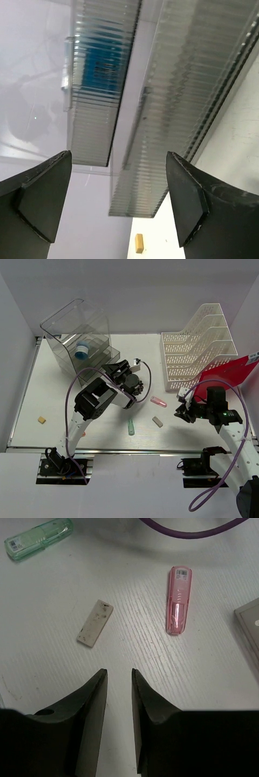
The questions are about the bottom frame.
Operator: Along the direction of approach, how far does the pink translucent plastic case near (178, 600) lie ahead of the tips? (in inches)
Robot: approximately 5.0 inches
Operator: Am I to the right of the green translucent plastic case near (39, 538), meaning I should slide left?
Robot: yes
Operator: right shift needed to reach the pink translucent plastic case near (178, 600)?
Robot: yes
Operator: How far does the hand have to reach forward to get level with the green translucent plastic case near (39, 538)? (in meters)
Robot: approximately 0.181 meters
